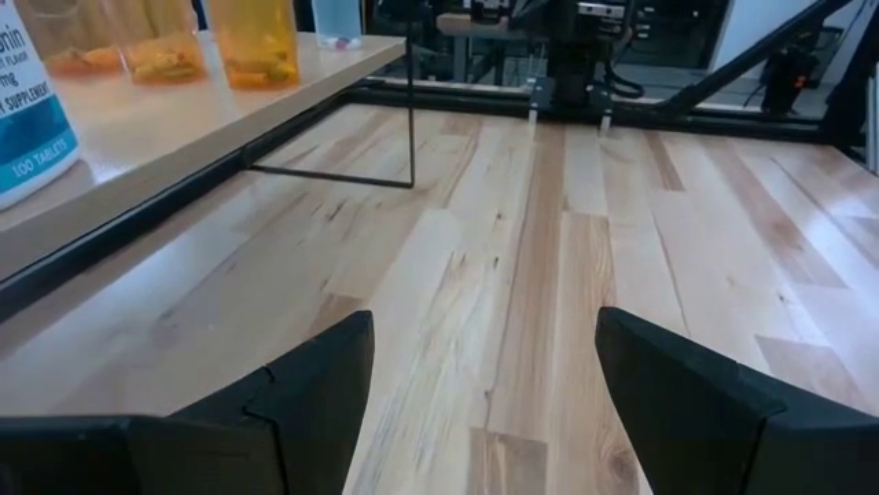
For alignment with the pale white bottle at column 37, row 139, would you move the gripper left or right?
Left

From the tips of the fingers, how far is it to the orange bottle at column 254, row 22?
About 229 millimetres

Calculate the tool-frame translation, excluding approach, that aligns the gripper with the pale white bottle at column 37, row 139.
128 millimetres left and 43 millimetres up

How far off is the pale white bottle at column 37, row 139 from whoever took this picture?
About 128 millimetres

